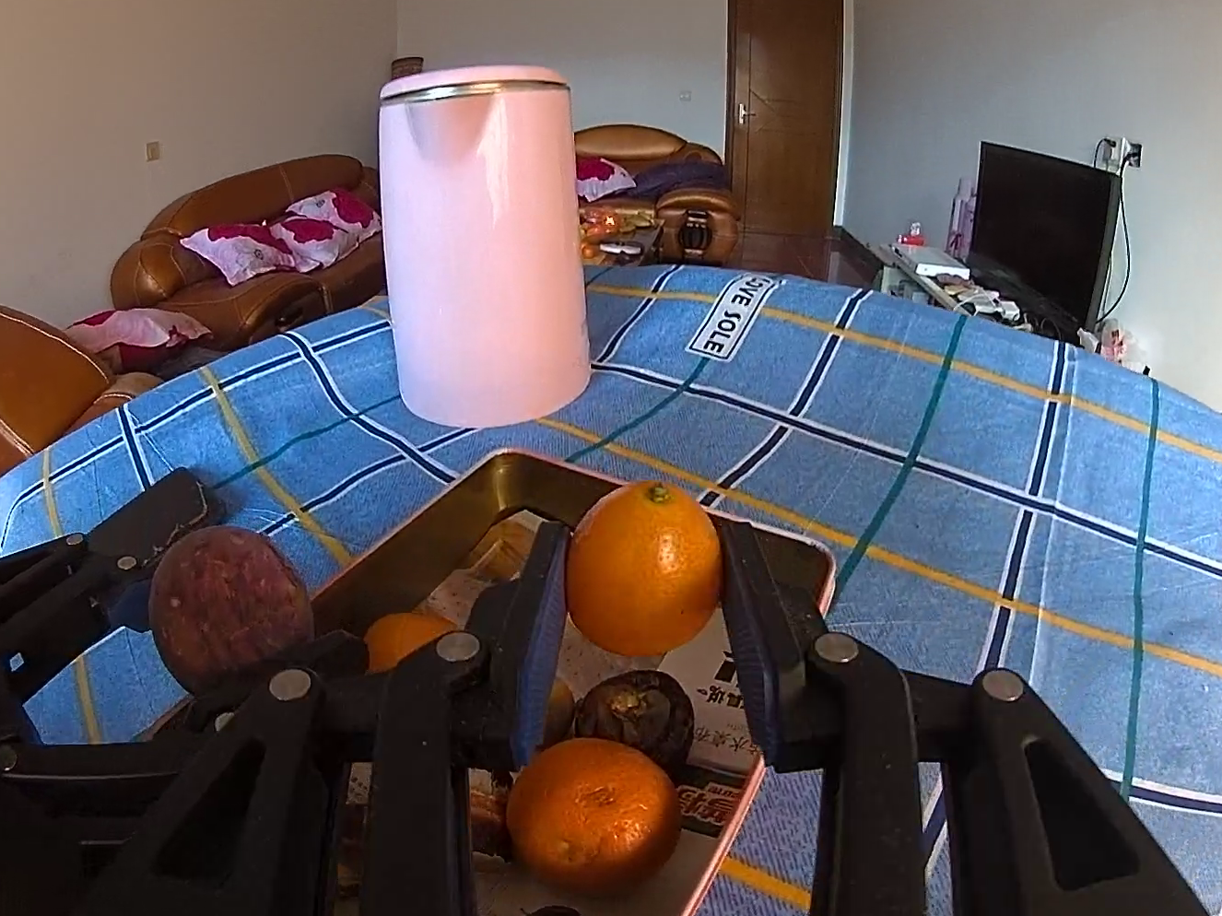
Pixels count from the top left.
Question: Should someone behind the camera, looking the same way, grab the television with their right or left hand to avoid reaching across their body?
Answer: Right

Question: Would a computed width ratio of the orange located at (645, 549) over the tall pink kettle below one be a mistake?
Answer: No

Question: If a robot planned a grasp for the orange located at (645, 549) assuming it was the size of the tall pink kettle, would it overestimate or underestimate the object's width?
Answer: Overestimate

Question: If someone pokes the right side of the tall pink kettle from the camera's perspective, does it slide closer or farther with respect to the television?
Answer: Farther

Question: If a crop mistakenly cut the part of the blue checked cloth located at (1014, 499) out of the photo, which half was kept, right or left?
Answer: Left

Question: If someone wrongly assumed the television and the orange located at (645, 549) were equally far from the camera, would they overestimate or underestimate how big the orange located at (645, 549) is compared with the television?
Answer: Overestimate

